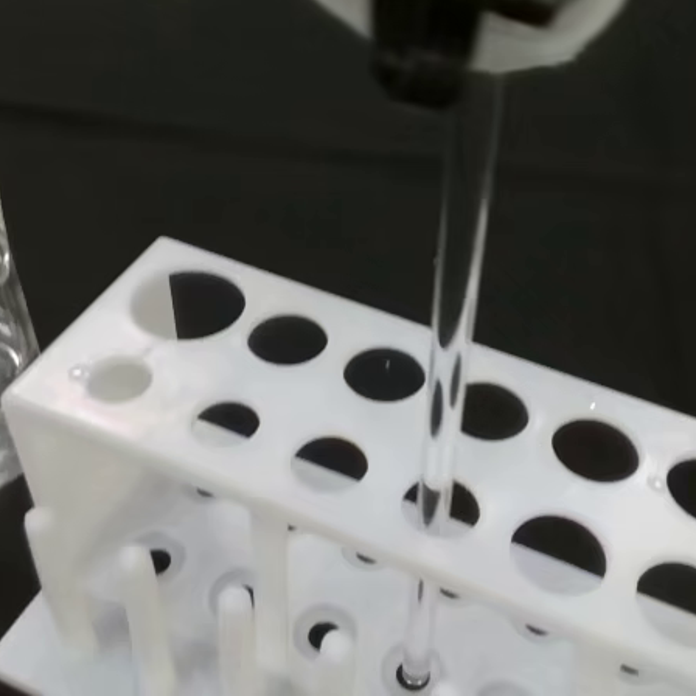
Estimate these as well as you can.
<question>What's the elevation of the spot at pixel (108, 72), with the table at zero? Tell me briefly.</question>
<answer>It's 0 millimetres up.</answer>
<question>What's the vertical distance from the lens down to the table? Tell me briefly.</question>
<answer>It's 271 millimetres up.</answer>
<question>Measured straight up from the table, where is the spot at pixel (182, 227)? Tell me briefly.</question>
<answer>Its height is 0 millimetres.</answer>
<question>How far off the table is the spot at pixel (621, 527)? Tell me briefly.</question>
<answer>Its height is 89 millimetres.</answer>
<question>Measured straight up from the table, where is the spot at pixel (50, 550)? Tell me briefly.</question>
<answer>It's 61 millimetres up.</answer>
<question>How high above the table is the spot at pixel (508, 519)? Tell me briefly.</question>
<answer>It's 89 millimetres up.</answer>
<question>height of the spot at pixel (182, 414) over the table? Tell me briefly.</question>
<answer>It's 87 millimetres up.</answer>
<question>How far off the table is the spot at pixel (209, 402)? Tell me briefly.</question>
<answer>Its height is 88 millimetres.</answer>
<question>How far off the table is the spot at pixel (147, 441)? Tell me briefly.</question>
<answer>It's 87 millimetres up.</answer>
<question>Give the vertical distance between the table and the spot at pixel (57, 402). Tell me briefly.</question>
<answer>Its height is 87 millimetres.</answer>
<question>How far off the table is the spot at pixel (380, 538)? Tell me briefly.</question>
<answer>Its height is 87 millimetres.</answer>
